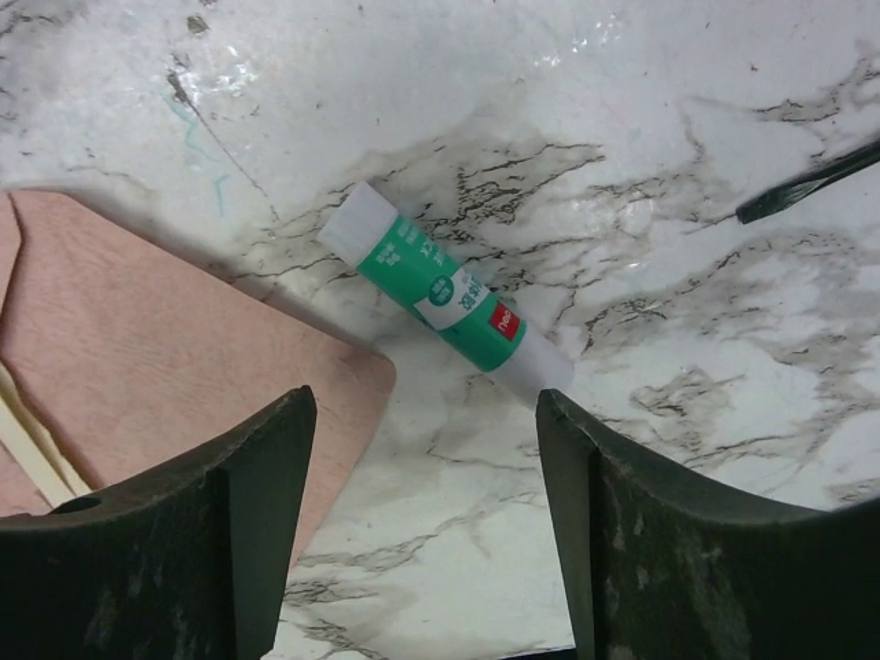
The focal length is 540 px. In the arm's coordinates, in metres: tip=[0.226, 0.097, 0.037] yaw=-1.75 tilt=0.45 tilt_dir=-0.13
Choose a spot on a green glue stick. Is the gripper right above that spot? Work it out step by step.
Green glue stick: pixel (367, 234)
Where the gripper would land: (427, 362)
Error right in the picture: about -0.012 m
Error up in the picture: about 0.047 m
Picture right, in the arm's axes = (cos(yaw), sin(yaw)) = (cos(-1.75), sin(-1.75)) = (-0.178, -0.984)
Picture up, in the arm's axes = (-sin(yaw), cos(yaw)) = (0.984, -0.178)
Move = error right * picture right + error up * picture up = -0.012 * (-0.178, -0.984) + 0.047 * (0.984, -0.178) = (0.048, 0.003) m
Target = tip + move = (0.226, 0.097) + (0.048, 0.003) = (0.274, 0.100) m
Distance to move = sqrt(0.048^2 + 0.003^2) = 0.048 m
Lined up (within 0.02 m)? 0.048 >= 0.02, so no
